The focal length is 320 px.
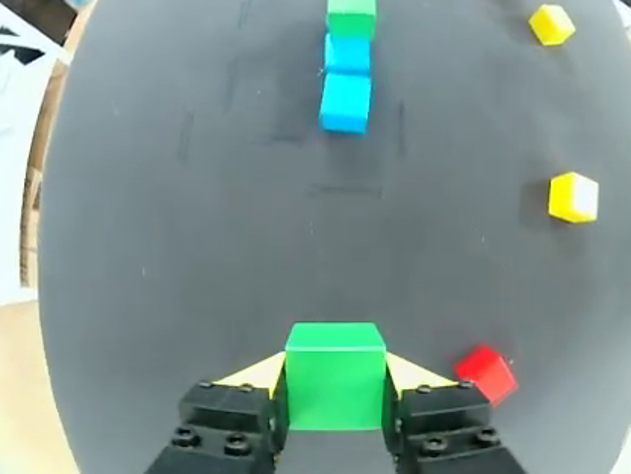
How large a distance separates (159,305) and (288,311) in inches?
4.09

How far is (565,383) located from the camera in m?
0.197

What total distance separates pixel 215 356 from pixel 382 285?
13.4cm

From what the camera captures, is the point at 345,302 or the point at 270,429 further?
the point at 345,302

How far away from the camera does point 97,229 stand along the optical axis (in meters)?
0.231

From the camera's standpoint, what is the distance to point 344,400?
9.2cm

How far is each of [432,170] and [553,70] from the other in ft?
0.571

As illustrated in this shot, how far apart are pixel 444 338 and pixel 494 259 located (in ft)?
0.225

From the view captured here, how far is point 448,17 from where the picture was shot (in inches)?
8.36

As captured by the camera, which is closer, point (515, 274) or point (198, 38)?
point (515, 274)

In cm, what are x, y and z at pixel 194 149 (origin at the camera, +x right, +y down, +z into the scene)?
(-9.3, -6.7, 22.6)

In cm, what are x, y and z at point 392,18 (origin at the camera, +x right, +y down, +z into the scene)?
(6.2, -18.3, 21.6)

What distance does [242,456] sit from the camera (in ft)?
0.193

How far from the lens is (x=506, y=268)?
0.206 m

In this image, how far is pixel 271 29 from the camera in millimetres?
224

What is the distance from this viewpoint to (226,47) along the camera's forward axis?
8.91 inches
